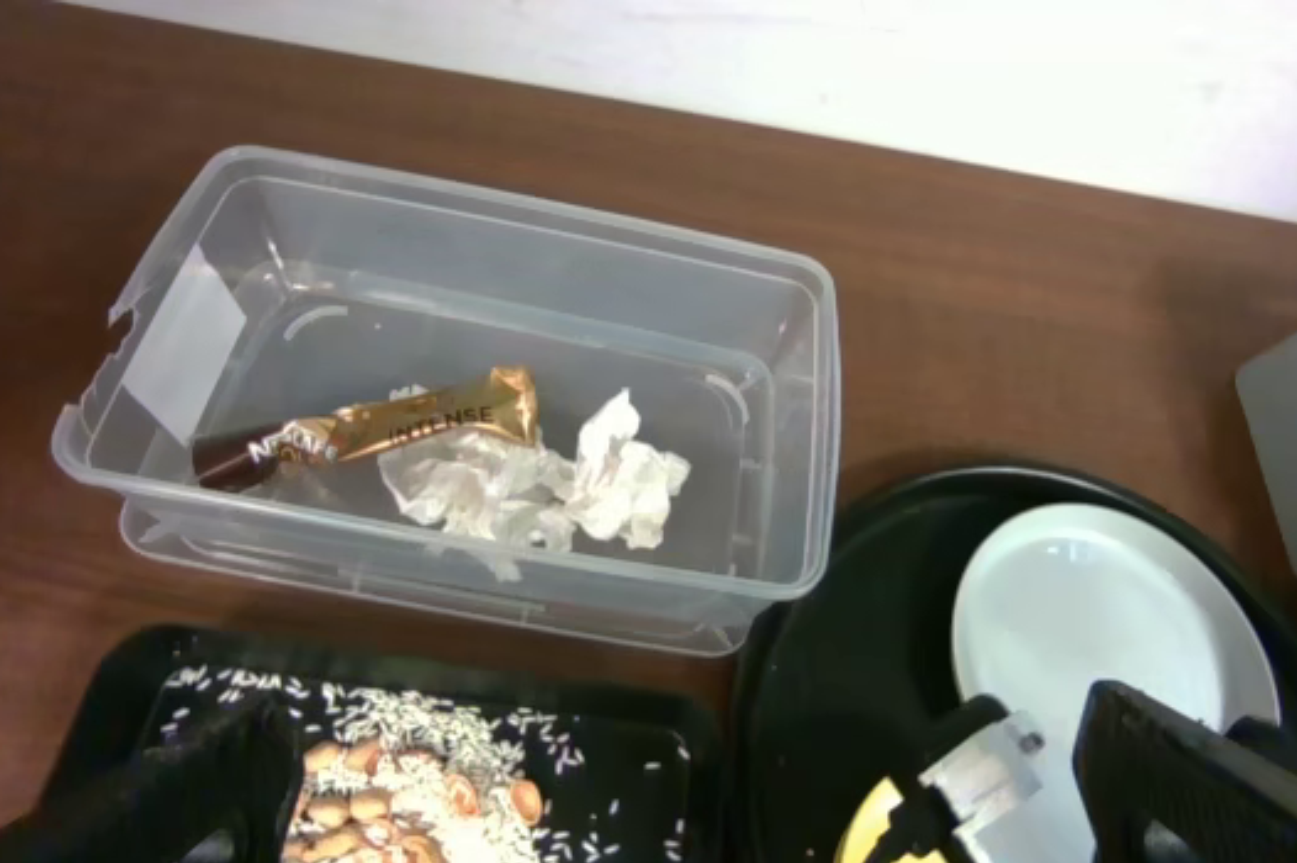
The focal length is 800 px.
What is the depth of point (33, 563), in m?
0.385
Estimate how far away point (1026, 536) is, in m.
0.471
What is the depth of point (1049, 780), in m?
0.416
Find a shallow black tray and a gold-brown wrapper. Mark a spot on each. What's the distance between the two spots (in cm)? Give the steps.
Shallow black tray: at (630, 726), depth ≈ 39.4 cm
Gold-brown wrapper: at (491, 405), depth ≈ 40.5 cm
Gap in the image plane ≈ 17.3 cm
Depth gap = 40.5 - 39.4 = 1.1 cm
Total distance = sqrt(gap in the image plane^2 + depth gap^2) = sqrt(17.3^2 + 1.1^2) = 17.3 cm
